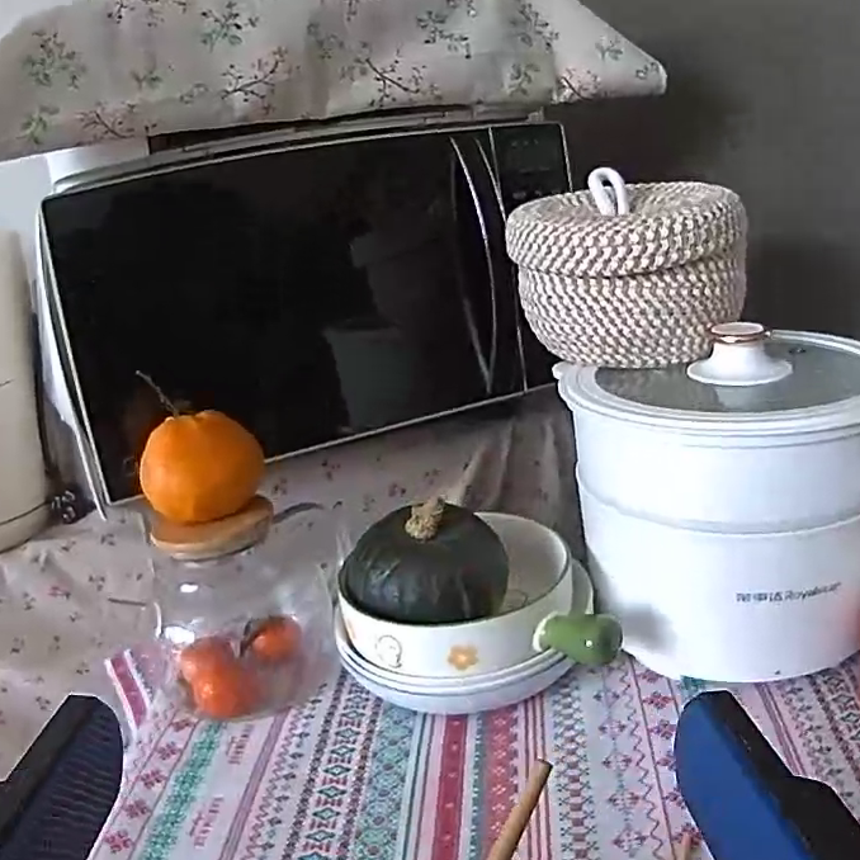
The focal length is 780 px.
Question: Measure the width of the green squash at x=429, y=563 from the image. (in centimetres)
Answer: About 9.9 cm.

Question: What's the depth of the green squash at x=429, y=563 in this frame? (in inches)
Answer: About 18.1 in.

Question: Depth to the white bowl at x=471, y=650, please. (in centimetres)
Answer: About 43.6 cm.

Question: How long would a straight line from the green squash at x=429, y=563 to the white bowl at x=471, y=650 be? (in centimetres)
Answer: About 5.8 cm.

